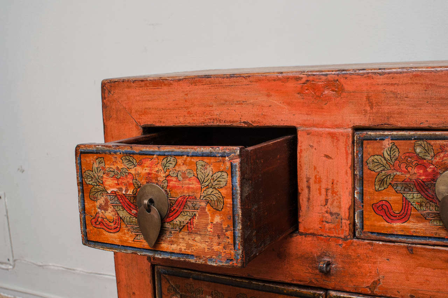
Kindly provide the distance between the open drawer at column 195, row 190 and the metal hardware at column 151, row 211. Report lengths in centimetres.

7.5

what is distance between pixel column 114, row 222 and pixel column 308, row 200
Report lengths in centimetres.

31.6

Give me the depth of the open drawer at column 195, row 190. Report lengths in centimetres.

104.1

Is the metal hardware at column 151, row 211 less than 50 centimeters out from the lens? Reply YES or NO.

NO

Kindly provide the distance between pixel column 146, row 185 and pixel column 158, row 154. Report lengths in centimetres.

5.1

Give me the range from the camera to pixel column 308, row 200. Report lengths in centimetres.

117.9

